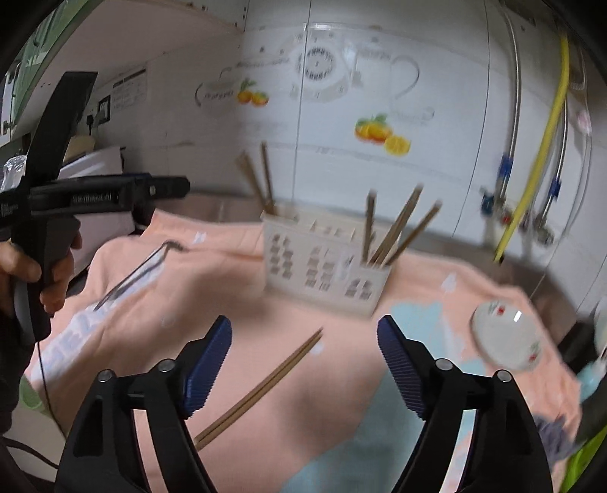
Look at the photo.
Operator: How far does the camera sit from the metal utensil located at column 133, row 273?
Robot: Roughly 0.376 m from the viewpoint.
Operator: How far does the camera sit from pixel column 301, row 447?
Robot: Roughly 0.194 m from the viewpoint.
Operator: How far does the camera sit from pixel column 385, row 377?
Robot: Roughly 0.275 m from the viewpoint.
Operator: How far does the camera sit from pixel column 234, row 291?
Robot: Roughly 0.390 m from the viewpoint.
